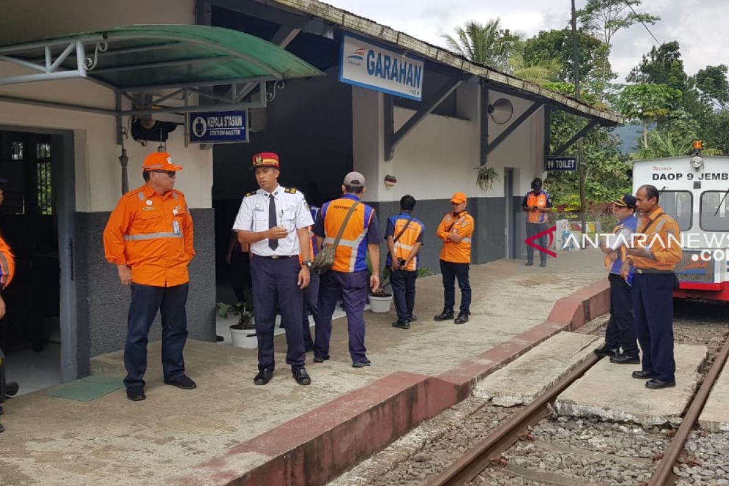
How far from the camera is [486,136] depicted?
1566 cm

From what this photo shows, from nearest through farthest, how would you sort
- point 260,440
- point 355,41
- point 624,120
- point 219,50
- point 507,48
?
point 260,440, point 219,50, point 355,41, point 624,120, point 507,48

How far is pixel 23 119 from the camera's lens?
602 cm

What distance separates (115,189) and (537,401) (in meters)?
4.38

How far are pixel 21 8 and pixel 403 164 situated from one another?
25.6 feet

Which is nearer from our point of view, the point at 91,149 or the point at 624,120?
the point at 91,149

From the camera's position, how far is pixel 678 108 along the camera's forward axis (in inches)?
1501

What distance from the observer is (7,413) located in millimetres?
5383

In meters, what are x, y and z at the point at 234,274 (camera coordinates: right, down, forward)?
(-1.92, 0.47, 10.95)

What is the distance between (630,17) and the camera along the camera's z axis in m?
41.1

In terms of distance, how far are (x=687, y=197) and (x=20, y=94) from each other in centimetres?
964

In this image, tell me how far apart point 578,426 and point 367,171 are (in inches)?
260

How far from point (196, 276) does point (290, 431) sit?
3.35 metres

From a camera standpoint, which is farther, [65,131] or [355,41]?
[355,41]

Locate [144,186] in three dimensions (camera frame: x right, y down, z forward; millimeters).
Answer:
(-1704, -435, 5730)

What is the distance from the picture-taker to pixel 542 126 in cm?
1927

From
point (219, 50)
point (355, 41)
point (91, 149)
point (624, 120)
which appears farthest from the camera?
point (624, 120)

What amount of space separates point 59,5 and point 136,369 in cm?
313

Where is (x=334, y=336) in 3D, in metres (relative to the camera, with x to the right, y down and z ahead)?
(-0.36, 1.12, 8.92)

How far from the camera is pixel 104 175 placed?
269 inches

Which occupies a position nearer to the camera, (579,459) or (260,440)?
(260,440)

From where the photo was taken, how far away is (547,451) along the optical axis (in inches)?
232

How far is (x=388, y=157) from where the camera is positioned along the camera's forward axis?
12.2 metres
